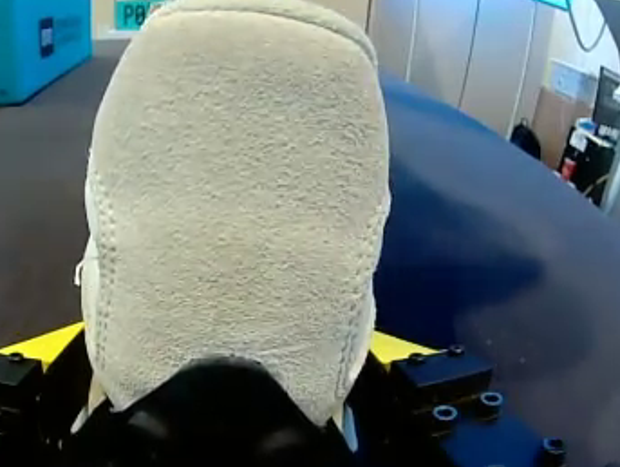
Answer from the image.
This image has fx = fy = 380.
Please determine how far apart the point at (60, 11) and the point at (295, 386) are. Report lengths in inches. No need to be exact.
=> ~24 in
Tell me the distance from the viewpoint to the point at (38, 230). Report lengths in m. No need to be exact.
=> ~0.17 m
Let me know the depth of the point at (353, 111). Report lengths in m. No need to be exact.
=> ~0.07 m
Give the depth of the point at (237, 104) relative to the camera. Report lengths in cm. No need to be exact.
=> ~6 cm
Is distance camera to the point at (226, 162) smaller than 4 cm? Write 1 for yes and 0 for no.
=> 0
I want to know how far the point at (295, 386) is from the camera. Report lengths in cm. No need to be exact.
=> ~7 cm
